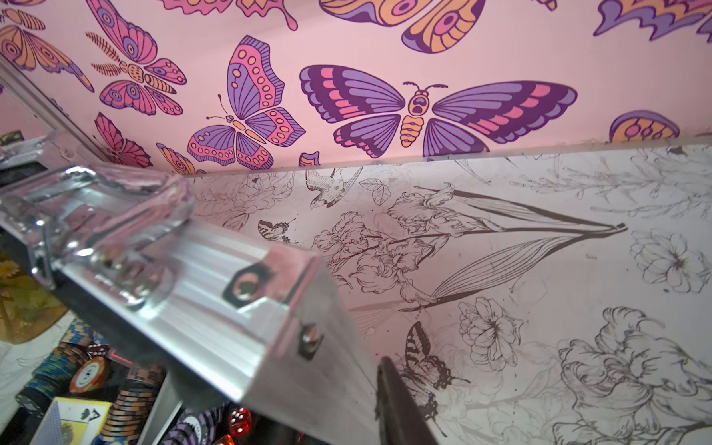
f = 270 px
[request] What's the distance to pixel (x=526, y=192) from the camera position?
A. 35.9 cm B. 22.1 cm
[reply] A
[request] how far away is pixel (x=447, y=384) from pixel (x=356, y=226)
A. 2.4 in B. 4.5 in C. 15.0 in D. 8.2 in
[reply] D
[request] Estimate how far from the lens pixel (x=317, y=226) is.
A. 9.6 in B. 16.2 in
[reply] B
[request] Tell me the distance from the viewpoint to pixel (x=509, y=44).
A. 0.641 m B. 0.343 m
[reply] B
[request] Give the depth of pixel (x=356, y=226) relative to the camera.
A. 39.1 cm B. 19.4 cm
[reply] A
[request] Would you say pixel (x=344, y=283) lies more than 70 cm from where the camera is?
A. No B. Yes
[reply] A
